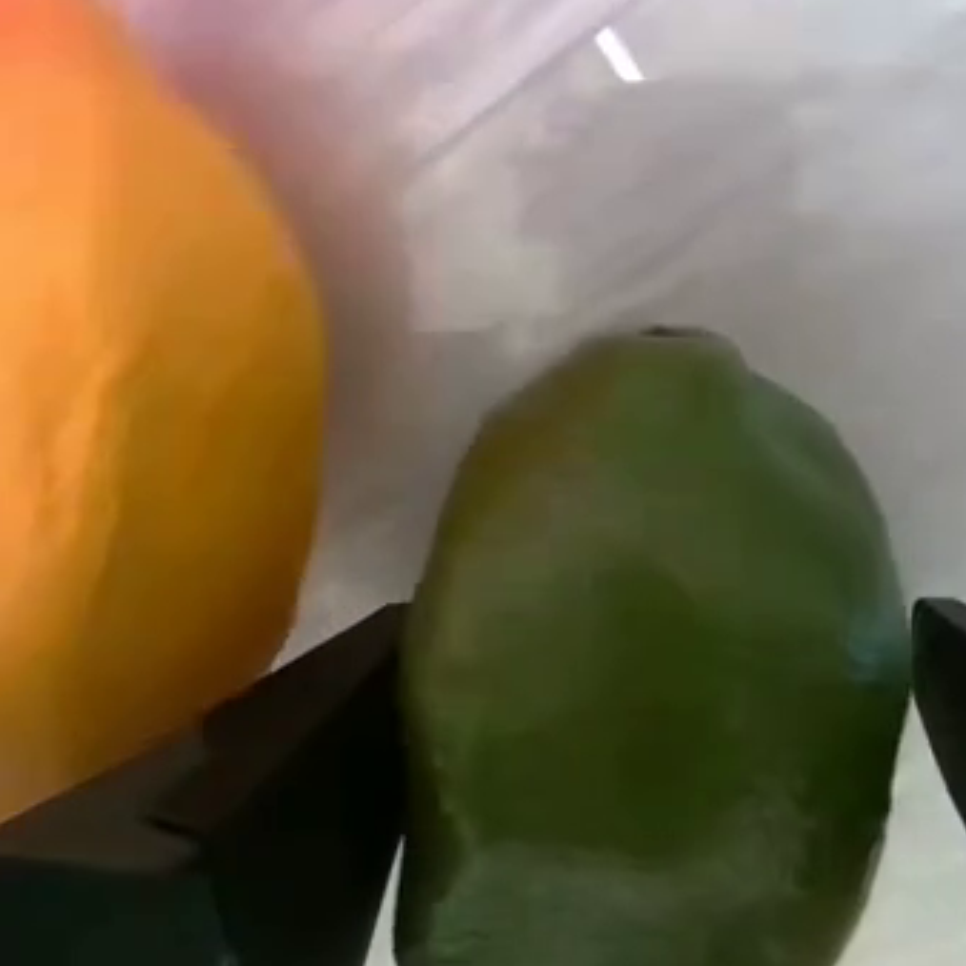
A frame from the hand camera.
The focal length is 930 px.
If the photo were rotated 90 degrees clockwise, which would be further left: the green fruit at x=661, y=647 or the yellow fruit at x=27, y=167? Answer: the green fruit
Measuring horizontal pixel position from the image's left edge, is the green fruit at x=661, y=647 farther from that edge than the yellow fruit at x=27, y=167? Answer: yes
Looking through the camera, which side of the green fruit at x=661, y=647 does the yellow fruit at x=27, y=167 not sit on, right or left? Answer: right
